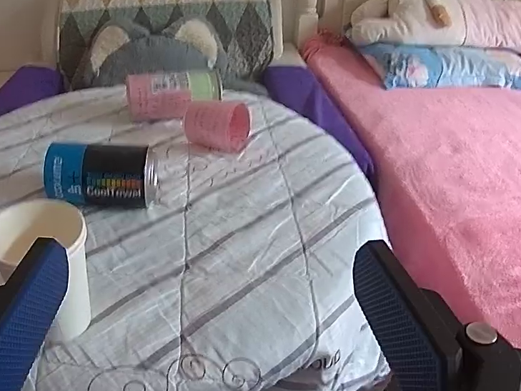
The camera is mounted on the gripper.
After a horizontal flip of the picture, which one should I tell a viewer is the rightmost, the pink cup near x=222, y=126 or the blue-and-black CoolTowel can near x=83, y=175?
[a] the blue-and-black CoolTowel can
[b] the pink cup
a
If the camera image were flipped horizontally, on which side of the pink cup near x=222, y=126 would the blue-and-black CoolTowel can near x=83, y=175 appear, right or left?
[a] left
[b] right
b
